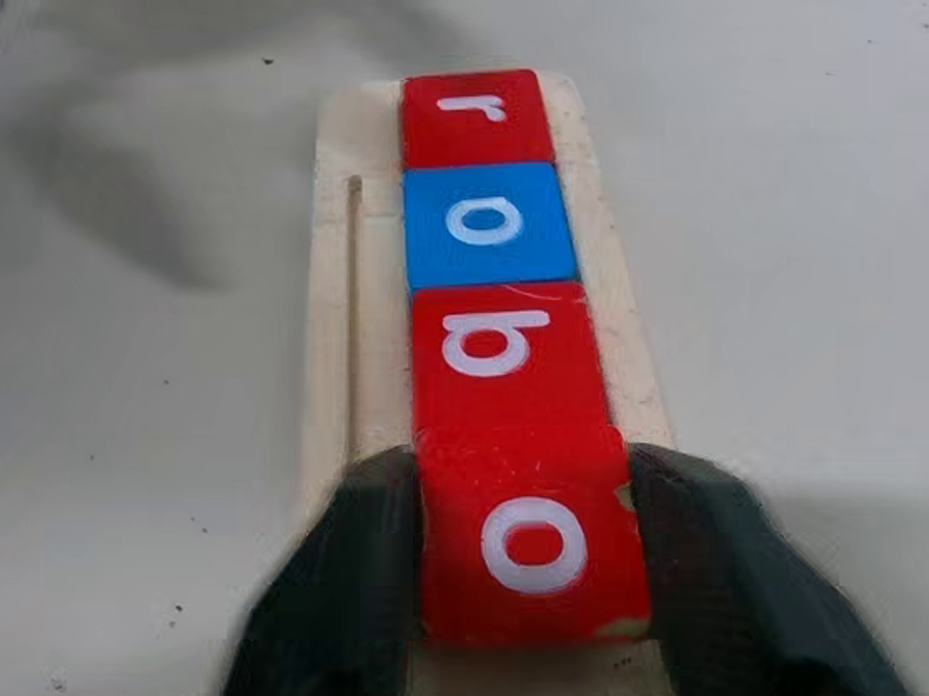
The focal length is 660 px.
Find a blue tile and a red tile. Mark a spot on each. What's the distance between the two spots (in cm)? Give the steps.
Blue tile: at (483, 225), depth ≈ 12.3 cm
Red tile: at (505, 357), depth ≈ 10.8 cm
Offset across the image ≈ 2.6 cm
Depth offset = 12.3 - 10.8 = 1.5 cm
Straight-line distance = √(offset across the image² + depth offset²) = √(2.6² + 1.5²) = 3.0 cm
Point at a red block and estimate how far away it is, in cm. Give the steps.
Position in the image: (483, 117)
Edges: (401, 123), (544, 114)
Size in the image = √((544 - 401)² + (123 - 114)²) = 143 px
Real size ≈ 3.1 cm
Depth = focal length × real size / size in the image = 660 × 3.1 / 143 = 14.3 cm
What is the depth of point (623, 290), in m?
0.120
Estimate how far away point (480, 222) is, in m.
0.124
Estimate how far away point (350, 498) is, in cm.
7.9
